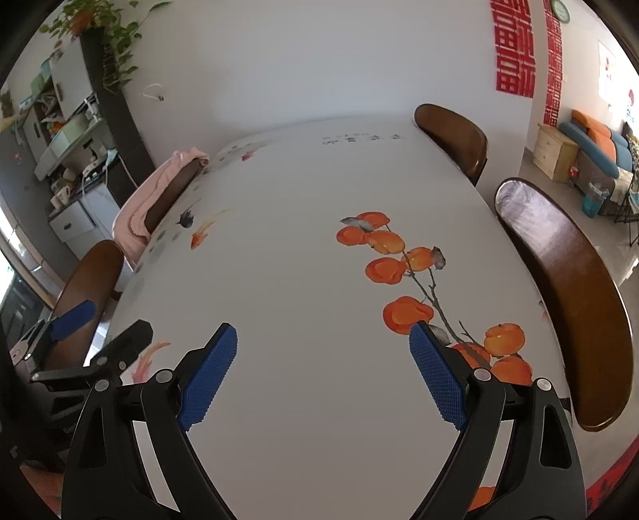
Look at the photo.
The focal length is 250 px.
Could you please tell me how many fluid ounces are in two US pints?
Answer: 32 fluid ounces
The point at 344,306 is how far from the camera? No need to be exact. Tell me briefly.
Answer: I'd say 304 mm.
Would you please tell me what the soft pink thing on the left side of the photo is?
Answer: It is a pink cloth or garment draped over the back of a chair.
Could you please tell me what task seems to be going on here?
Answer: No clear task; the open gripper is over a bare table.
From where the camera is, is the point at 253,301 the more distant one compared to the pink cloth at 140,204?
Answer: no
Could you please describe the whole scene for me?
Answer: An open black gripper with blue pads is held over a large white table decorated with painted orange fruit and fish. Brown chairs stand around the table, one with something pink draped over it. Kitchen shelves and a trailing plant are on the left, and a living area with a blue and orange sofa is at the upper right.
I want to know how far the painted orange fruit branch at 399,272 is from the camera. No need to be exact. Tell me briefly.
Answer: Close to 322 mm.
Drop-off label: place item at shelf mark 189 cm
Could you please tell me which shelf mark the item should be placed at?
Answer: 189 cm
